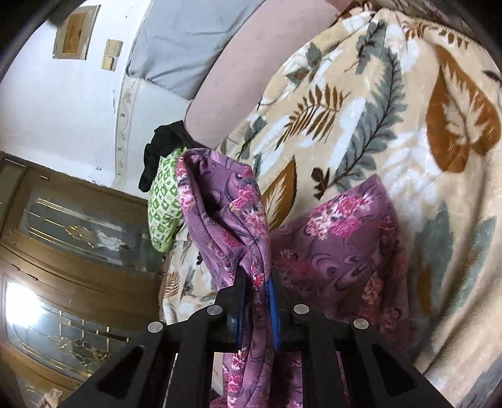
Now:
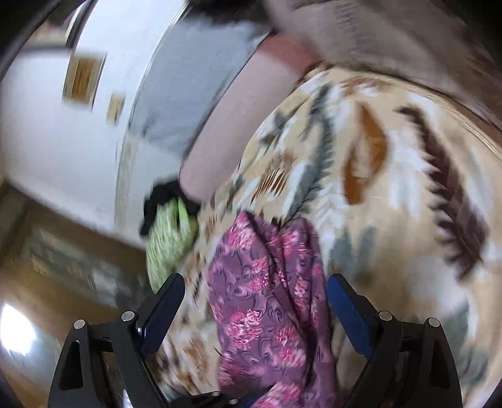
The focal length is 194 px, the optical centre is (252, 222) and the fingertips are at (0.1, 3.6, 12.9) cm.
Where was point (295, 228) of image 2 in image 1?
[366, 190]
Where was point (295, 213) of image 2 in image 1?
[352, 166]
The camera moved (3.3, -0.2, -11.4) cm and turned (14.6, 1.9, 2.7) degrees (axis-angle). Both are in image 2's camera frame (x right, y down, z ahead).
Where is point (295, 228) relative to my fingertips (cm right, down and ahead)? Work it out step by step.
Match in image 1: (366, 190)
Lens distortion: too large to triangulate
Depth by eye ≈ 26.2 cm
Right of the camera = (x - centre x) · depth / focal length = (295 - 252) · 26.2 / 194 = 5.8 cm
Down from the camera = (y - centre y) · depth / focal length = (228 - 222) · 26.2 / 194 = 0.8 cm
Offset = (right, down, depth) - fingertips = (5.8, 0.8, 26.2) - (0.1, 3.6, 12.9) = (5.7, -2.8, 13.3) cm
Would the fingertips close on that exact spot? no
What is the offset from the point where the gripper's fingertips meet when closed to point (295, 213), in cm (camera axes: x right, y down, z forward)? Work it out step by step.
Match in image 1: (352, 166)
Lens distortion: too large to triangulate
Depth by eye ≈ 32.4 cm
Right of the camera = (x - centre x) · depth / focal length = (295 - 252) · 32.4 / 194 = 7.2 cm
Down from the camera = (y - centre y) · depth / focal length = (213 - 222) · 32.4 / 194 = -1.5 cm
Offset = (right, down, depth) - fingertips = (7.2, -1.5, 32.4) - (0.1, 3.6, 12.9) = (7.1, -5.1, 19.5) cm
Would the fingertips close on that exact spot? no
